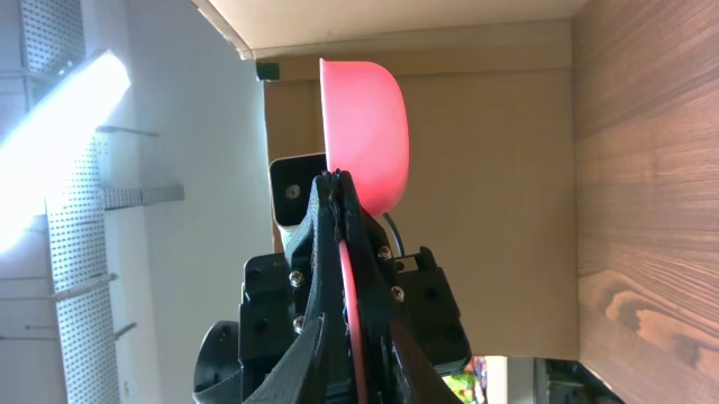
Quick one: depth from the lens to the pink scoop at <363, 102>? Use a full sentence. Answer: The range from the camera to the pink scoop at <363, 102> is 14.0 centimetres.
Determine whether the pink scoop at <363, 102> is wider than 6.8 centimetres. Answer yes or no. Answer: no
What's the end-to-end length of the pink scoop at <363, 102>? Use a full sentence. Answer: End to end, the pink scoop at <363, 102> spans about 6.4 centimetres.
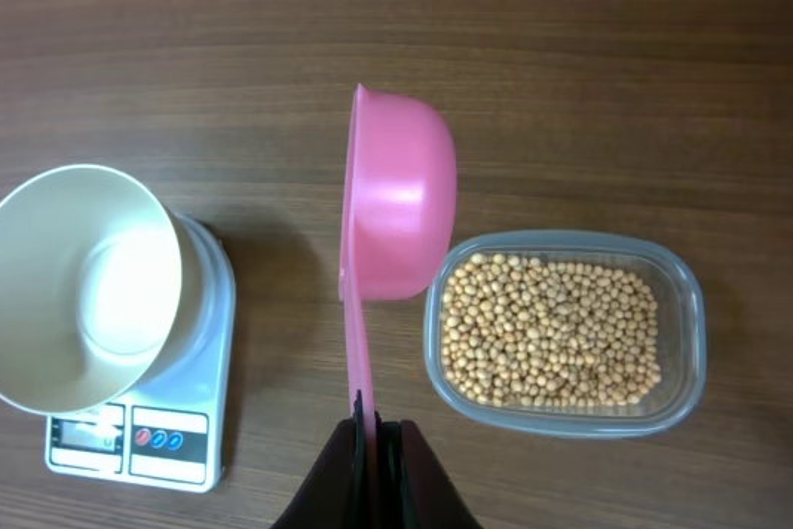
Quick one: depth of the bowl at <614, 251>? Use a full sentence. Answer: The range from the camera to the bowl at <614, 251> is 29.3 centimetres.
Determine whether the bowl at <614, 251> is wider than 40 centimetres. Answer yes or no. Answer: no
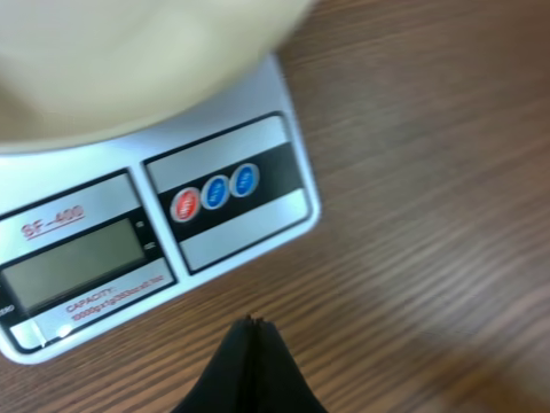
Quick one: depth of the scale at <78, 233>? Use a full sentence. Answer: The range from the camera to the scale at <78, 233> is 14.7 centimetres.
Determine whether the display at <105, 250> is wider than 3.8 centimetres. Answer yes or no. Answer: no
